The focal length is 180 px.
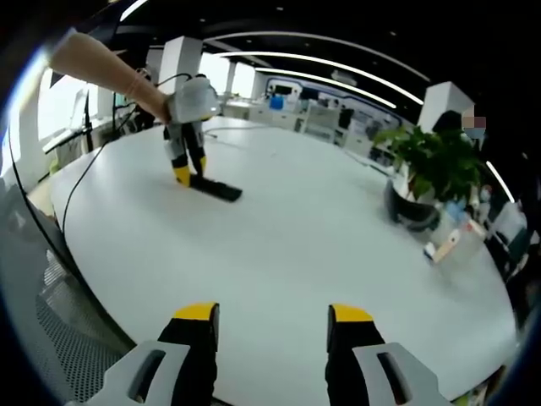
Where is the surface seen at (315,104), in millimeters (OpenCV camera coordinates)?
(621, -1575, 2070)

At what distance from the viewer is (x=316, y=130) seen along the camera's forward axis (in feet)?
7.309

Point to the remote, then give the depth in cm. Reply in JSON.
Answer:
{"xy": [217, 189], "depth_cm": 32.5}

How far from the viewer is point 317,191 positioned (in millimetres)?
416

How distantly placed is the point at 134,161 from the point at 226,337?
20.32 inches

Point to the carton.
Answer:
(448, 246)

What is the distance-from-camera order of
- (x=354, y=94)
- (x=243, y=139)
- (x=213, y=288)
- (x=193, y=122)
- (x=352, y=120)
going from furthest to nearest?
(x=354, y=94), (x=352, y=120), (x=243, y=139), (x=193, y=122), (x=213, y=288)

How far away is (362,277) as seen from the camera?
233 millimetres

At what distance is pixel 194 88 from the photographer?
20.3 cm

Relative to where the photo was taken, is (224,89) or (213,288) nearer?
(213,288)

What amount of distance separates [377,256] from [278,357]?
23.8 centimetres

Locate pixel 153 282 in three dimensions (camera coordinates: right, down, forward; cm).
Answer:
(-13.6, 7.6, 16.6)

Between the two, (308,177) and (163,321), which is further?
(308,177)

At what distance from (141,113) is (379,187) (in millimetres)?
2581

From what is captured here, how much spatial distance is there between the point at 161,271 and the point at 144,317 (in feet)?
0.205

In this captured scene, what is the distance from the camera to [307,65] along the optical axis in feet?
11.893

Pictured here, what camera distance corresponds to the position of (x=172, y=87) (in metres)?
2.342

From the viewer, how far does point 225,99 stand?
2.094 meters

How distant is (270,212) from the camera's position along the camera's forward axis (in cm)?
31.3
